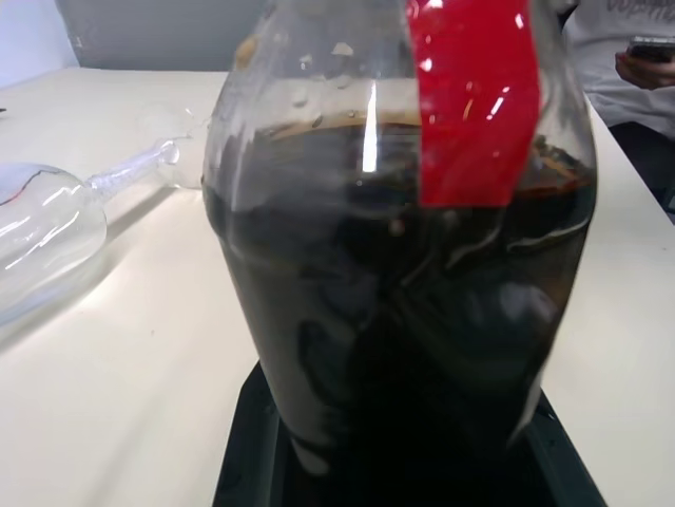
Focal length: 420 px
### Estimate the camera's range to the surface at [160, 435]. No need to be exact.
0.17m

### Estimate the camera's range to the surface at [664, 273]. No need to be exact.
0.23m

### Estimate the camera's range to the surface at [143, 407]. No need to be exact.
0.18m

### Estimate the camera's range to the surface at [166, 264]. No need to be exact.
0.26m

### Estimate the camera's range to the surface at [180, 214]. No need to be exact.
0.30m

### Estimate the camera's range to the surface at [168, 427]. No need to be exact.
0.17m

